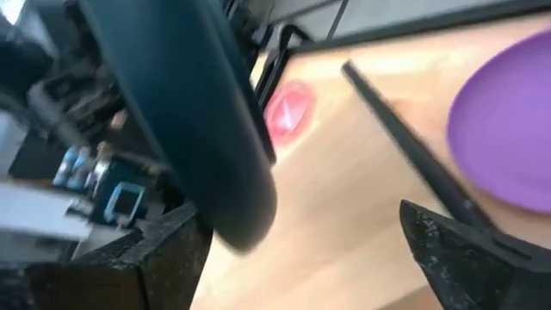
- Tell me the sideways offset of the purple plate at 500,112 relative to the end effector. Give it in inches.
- right 9 in
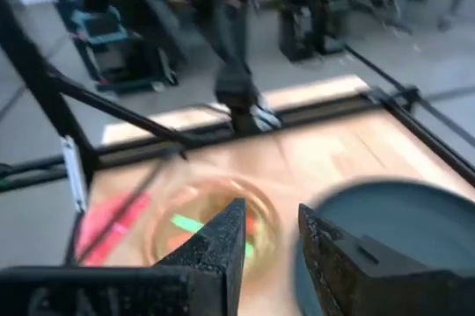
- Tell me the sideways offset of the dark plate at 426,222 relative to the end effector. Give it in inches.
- right 6 in
